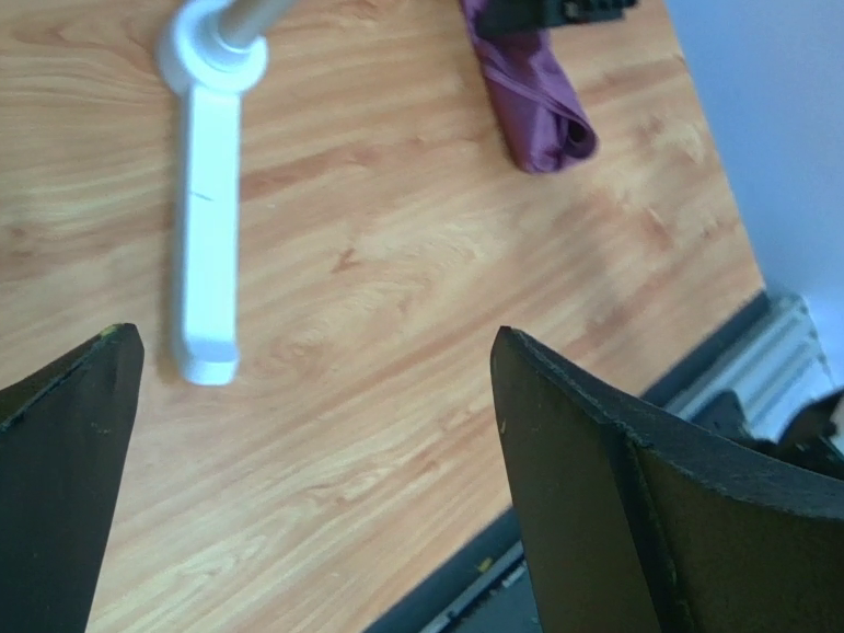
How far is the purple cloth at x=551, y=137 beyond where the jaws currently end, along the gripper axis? 327 millimeters.
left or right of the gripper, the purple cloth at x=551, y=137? Right.
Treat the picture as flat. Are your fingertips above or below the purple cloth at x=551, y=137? Below.
